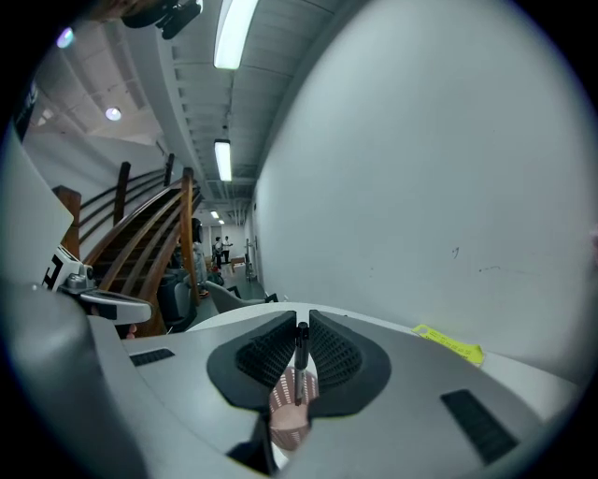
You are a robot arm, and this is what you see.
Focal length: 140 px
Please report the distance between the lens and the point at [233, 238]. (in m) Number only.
3.75
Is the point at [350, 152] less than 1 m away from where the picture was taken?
yes
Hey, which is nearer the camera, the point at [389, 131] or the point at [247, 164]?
point at [389, 131]
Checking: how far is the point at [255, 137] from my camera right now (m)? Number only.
1.84
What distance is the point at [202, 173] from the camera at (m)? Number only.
2.41
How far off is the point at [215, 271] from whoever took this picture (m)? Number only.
3.43
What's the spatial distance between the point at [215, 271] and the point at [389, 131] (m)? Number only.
4.18
